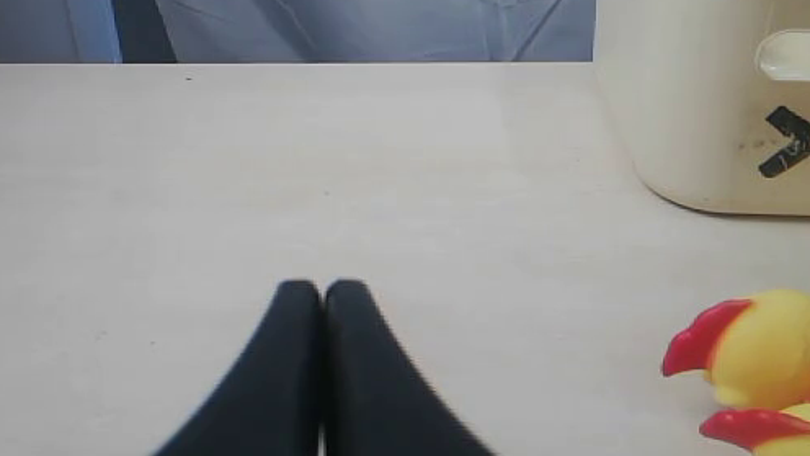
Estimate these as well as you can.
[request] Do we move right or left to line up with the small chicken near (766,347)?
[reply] right
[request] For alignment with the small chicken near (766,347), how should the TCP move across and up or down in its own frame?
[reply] 6.9 in right, 4.9 in down.
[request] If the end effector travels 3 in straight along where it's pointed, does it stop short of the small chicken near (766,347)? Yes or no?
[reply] Yes.
